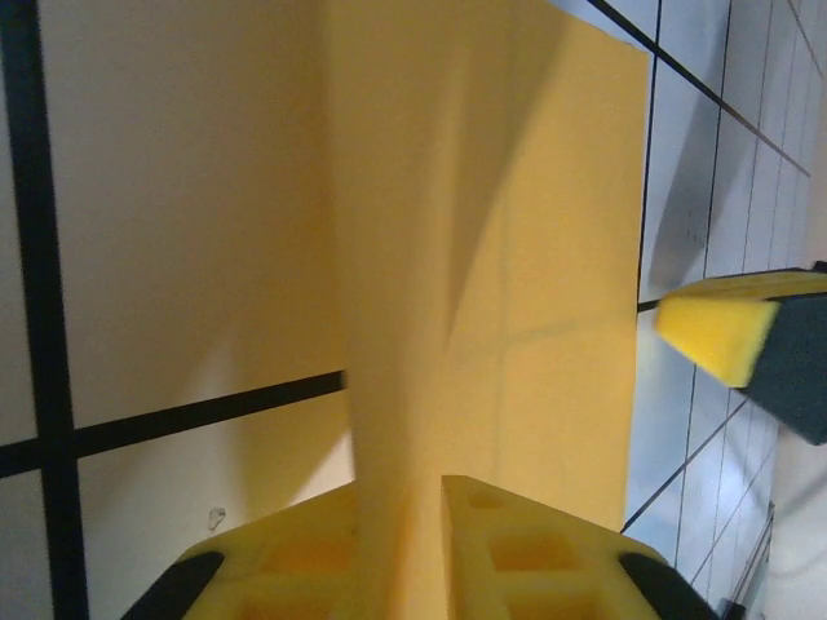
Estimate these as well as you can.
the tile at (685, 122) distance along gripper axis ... 17.4 cm.
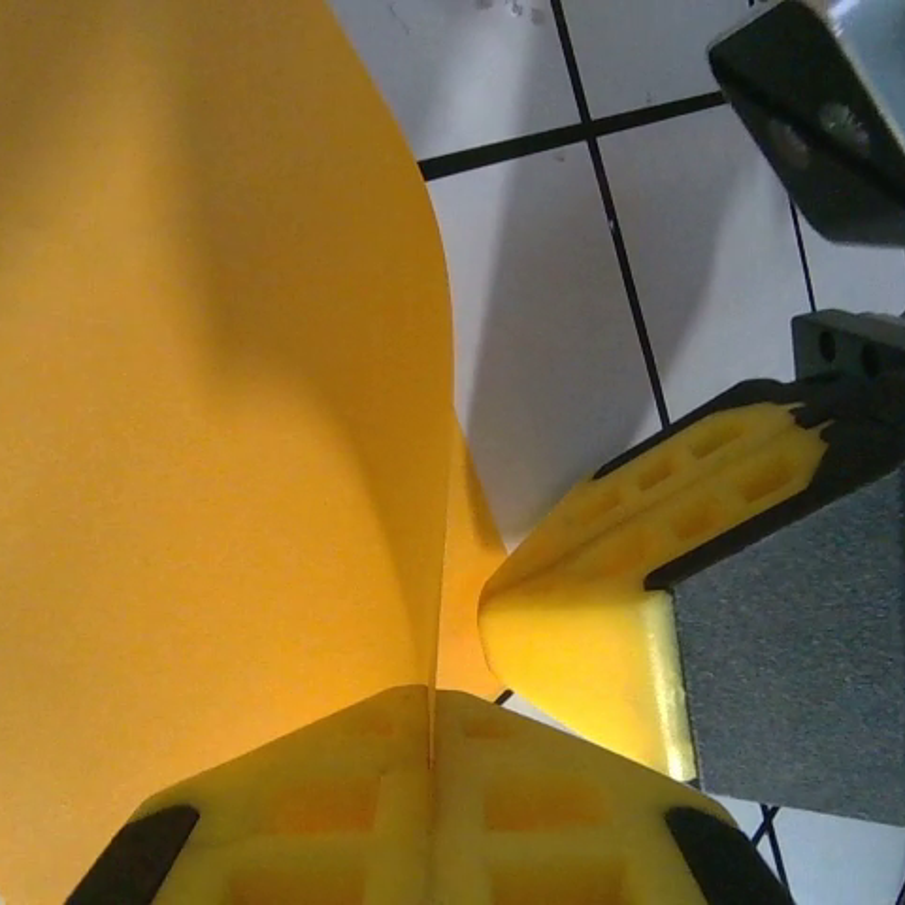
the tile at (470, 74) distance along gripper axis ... 9.8 cm.
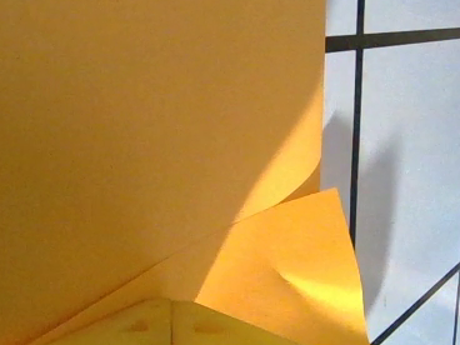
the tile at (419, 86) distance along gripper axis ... 8.4 cm.
